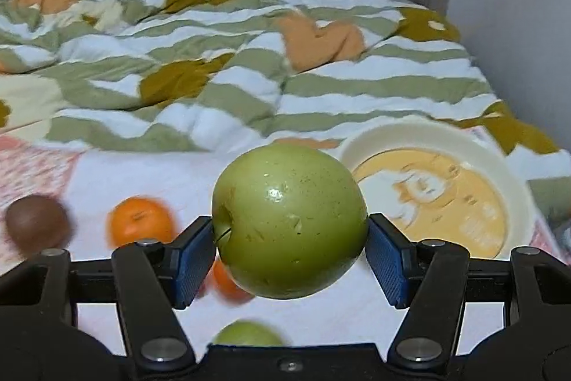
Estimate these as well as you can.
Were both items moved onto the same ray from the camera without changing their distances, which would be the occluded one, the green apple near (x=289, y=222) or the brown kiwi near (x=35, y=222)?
the brown kiwi
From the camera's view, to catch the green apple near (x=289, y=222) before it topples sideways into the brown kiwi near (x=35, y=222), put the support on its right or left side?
left
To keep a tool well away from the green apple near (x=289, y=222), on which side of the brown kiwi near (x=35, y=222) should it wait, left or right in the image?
left
